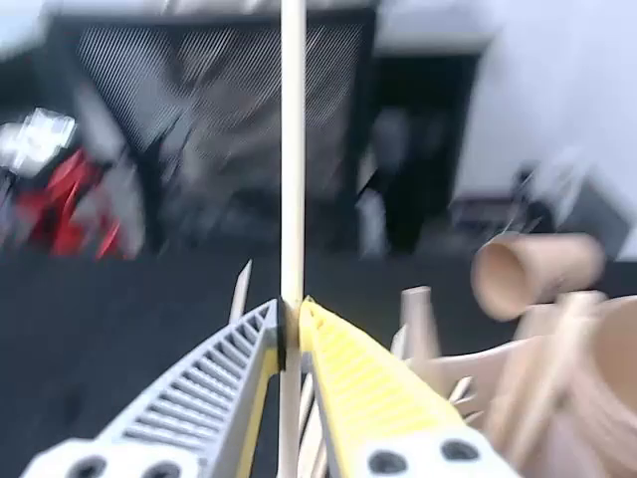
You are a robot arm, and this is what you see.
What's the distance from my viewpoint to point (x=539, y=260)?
about 40.0 cm
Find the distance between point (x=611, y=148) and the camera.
about 113.9 cm
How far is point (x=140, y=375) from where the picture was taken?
about 39.3 cm
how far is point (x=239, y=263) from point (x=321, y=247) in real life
about 33.6 cm
